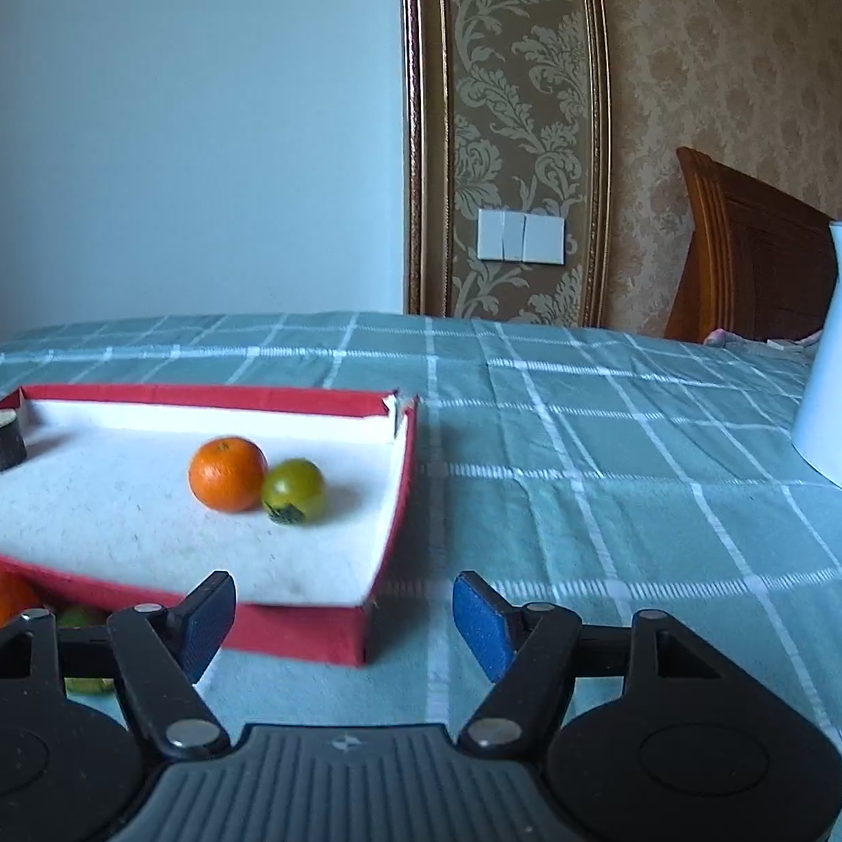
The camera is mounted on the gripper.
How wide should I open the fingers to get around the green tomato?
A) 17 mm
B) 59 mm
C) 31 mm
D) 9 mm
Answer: C)
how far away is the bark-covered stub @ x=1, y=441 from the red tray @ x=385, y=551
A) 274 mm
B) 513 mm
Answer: A)
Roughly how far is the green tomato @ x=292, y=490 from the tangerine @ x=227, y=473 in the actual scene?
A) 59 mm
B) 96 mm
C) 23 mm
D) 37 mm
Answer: D)
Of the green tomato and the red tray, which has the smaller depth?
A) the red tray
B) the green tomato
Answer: A)
